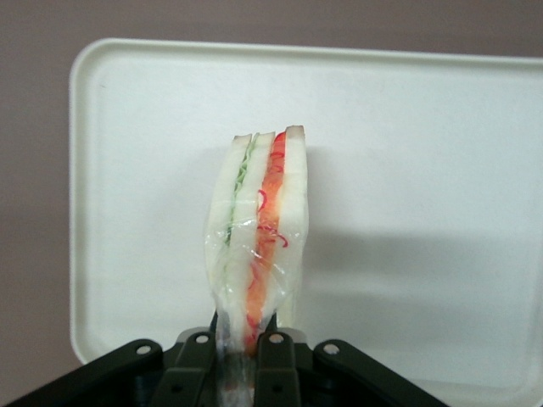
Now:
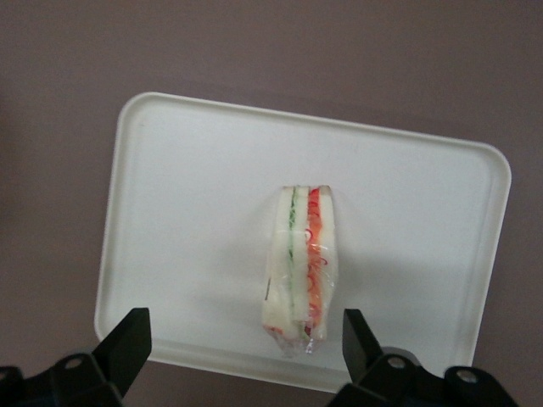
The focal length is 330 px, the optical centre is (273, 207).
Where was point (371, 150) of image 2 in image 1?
[402, 87]
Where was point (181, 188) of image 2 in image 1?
[159, 162]
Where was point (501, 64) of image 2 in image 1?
out of view
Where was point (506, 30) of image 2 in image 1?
out of view
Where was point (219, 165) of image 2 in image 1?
[205, 128]
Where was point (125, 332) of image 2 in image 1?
on the gripper
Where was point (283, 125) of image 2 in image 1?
[283, 65]
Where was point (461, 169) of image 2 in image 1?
[527, 100]
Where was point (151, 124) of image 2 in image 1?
[113, 82]
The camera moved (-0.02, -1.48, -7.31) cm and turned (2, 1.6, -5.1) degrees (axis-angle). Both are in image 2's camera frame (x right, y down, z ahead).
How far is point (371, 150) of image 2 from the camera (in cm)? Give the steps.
In image 1: (402, 87)
Lens distortion: small
Without the rotation = (402, 87) rotated by (-2, -1.6, 5.1) degrees = (399, 112)
Shift in y = 112 - 150 = -38 px
Pixels from centre = 112 - 207 = -95 px
Depth = (focal length * move down - pixels from centre * move ahead) / shift = (330 * (-1.48) - (-95) * (-7.31)) / (-38) = (-488.4 - 694.45) / (-38) = -1182.85 / (-38) = 31.1 cm
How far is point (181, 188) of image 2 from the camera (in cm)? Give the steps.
In image 1: (159, 162)
Lens distortion: small
Without the rotation = (159, 162) rotated by (-2, -1.6, 5.1) degrees = (153, 163)
Shift in x = 153 - 181 = -28 px
Pixels from centre = 153 - 273 = -120 px
Depth = (focal length * move right - pixels from centre * move ahead) / shift = (330 * (-0.02) - (-120) * (-7.31)) / (-28) = (-6.6 - 877.2) / (-28) = -883.8 / (-28) = 31.6 cm
